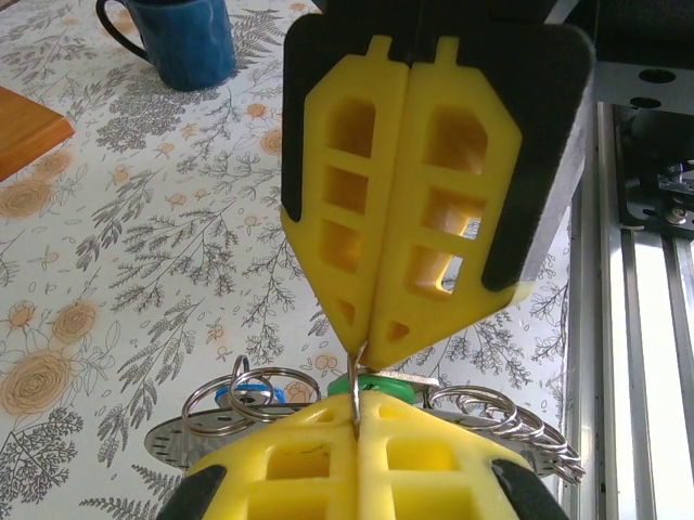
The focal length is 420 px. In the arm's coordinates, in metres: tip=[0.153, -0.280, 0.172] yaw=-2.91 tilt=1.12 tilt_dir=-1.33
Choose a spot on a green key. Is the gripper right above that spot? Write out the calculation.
Green key: pixel (382, 384)
Where the gripper would land: (361, 513)
Error right in the picture ≈ 0.005 m
Error up in the picture ≈ 0.008 m
Picture right, in the arm's axes = (cos(yaw), sin(yaw)) = (cos(-2.91), sin(-2.91)) = (-0.973, -0.230)
Picture up, in the arm's axes = (-sin(yaw), cos(yaw)) = (0.230, -0.973)
Move = error right · picture right + error up · picture up = 0.005 · (-0.973, -0.230) + 0.008 · (0.230, -0.973) = (-0.003, -0.009) m
Goal = tip + move = (0.153, -0.280) + (-0.003, -0.009) = (0.150, -0.289) m
Distance to move = √((-0.003)² + (-0.009)²) = 0.009 m
Lined up (within 0.02 m)? 0.009 < 0.02, so yes
